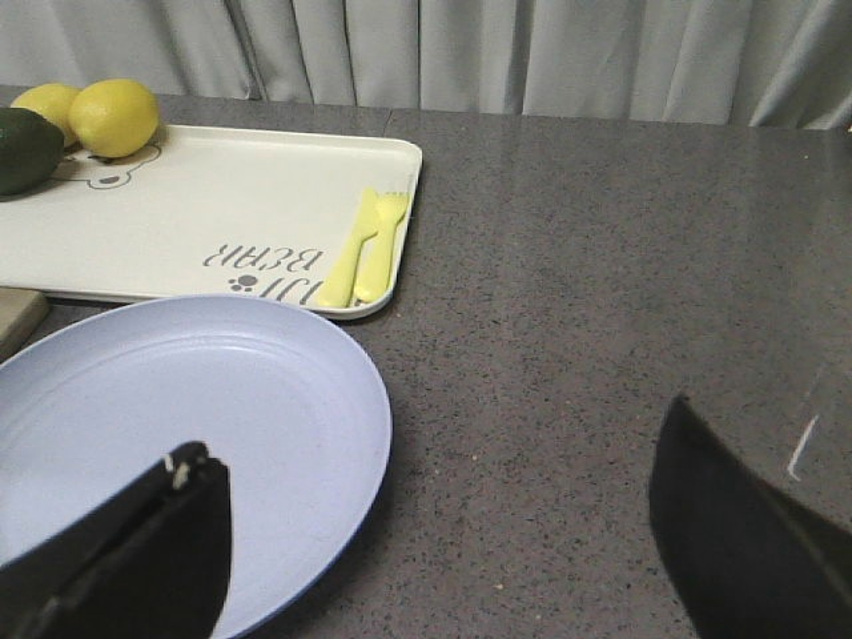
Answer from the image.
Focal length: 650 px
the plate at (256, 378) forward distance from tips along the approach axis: 251 millimeters
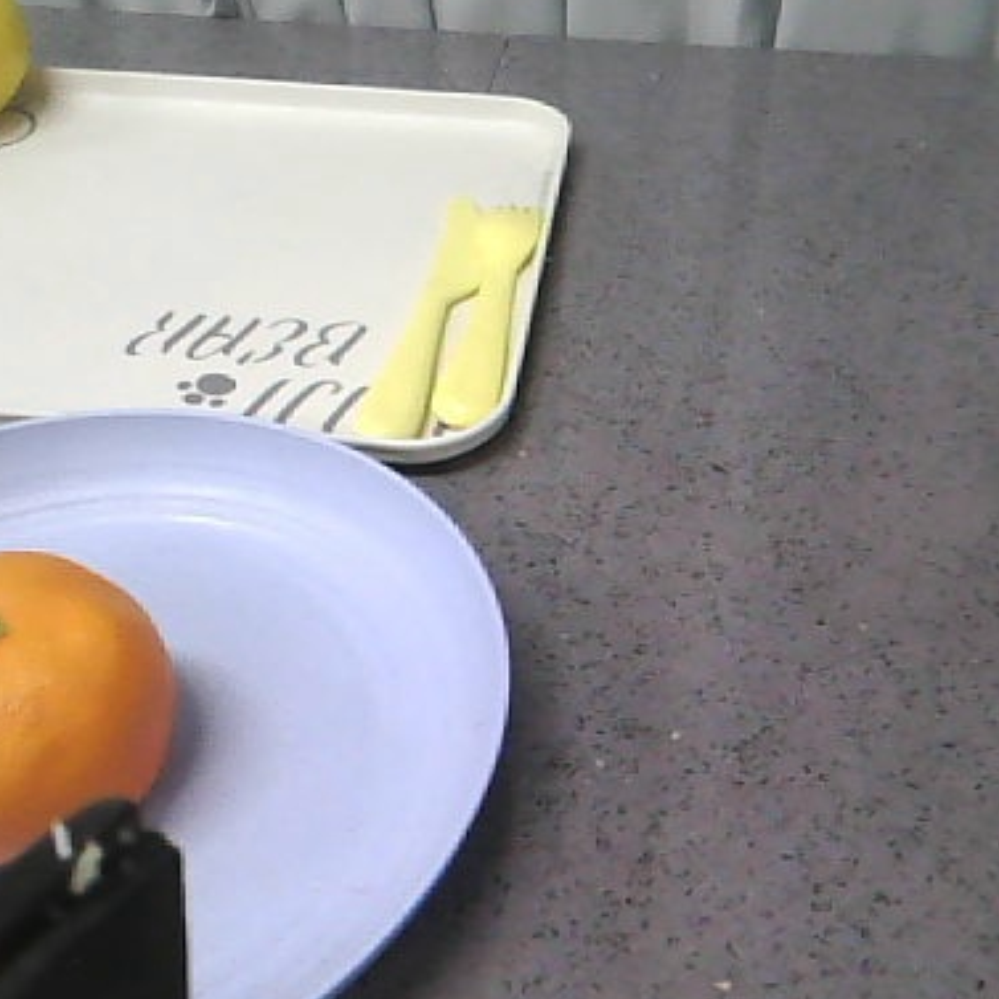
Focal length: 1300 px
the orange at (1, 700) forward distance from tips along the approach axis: 153 millimeters
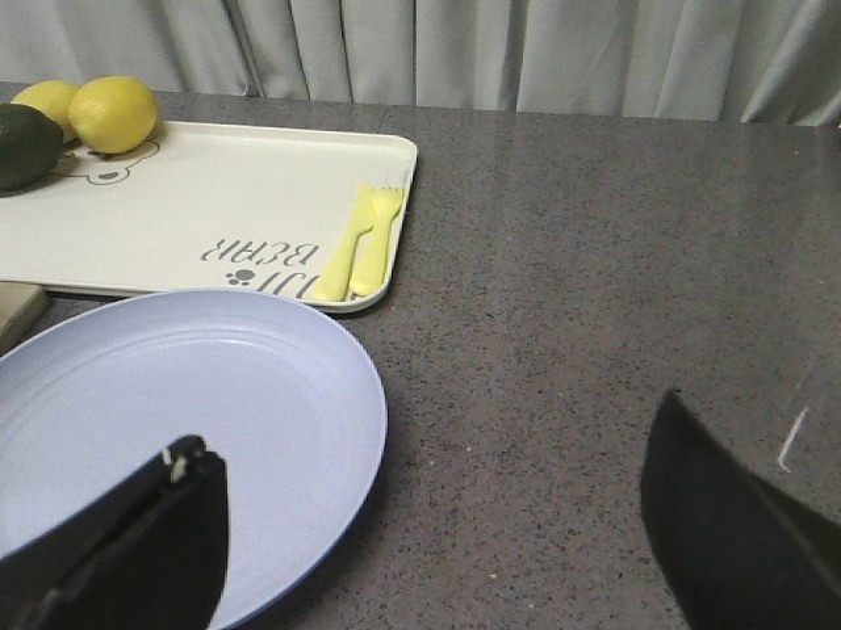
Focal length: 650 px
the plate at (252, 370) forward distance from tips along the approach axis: 252 millimeters
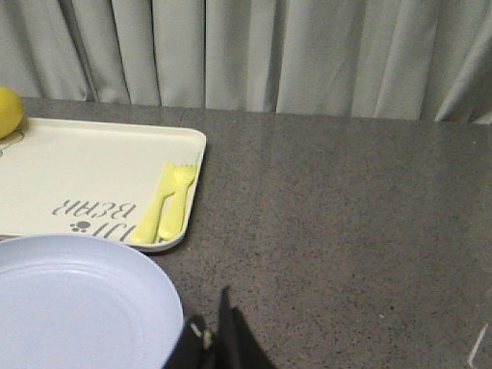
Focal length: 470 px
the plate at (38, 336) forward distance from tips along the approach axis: 213 millimeters
